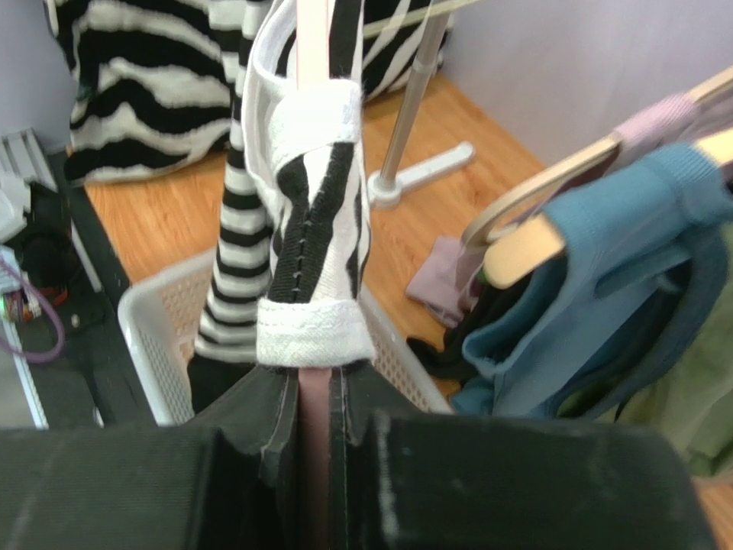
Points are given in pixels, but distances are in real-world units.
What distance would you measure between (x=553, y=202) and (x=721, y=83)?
124mm

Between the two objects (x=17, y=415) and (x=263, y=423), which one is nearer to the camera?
(x=263, y=423)

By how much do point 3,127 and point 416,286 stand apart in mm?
723

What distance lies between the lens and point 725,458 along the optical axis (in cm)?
46.6

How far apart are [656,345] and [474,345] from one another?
0.126 m

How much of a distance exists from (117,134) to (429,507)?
2.623ft

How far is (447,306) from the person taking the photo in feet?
2.268

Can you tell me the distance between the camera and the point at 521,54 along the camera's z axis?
0.843m

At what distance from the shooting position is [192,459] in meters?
0.032

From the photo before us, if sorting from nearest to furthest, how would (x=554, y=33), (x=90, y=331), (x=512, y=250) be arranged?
(x=512, y=250)
(x=90, y=331)
(x=554, y=33)

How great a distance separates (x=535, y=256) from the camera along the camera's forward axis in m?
0.273

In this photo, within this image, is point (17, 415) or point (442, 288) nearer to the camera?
point (17, 415)

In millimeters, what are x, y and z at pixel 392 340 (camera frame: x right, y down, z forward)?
(28, 73, 557)

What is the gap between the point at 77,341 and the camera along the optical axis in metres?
0.599

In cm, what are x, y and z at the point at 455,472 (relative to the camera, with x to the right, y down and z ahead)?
(0.6, 1.3, 3.3)

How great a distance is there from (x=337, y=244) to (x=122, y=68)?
0.702 meters

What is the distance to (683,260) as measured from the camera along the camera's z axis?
291mm

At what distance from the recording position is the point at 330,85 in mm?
113

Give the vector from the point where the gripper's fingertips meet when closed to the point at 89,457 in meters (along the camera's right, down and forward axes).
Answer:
(-0.002, -0.004, -0.118)

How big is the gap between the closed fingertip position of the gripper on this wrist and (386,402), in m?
0.067

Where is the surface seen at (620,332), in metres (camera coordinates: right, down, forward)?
(0.197, 0.045, 0.407)

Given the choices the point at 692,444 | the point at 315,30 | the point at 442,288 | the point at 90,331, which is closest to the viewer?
the point at 315,30

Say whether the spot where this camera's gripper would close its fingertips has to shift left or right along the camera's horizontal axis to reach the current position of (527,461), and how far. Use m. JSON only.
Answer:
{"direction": "right", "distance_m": 0.027}

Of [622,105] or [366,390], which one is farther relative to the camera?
[622,105]

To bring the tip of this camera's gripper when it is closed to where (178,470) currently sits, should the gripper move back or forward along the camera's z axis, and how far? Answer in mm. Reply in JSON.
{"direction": "back", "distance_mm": 118}

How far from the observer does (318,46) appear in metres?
0.116

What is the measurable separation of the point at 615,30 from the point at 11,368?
0.919 m
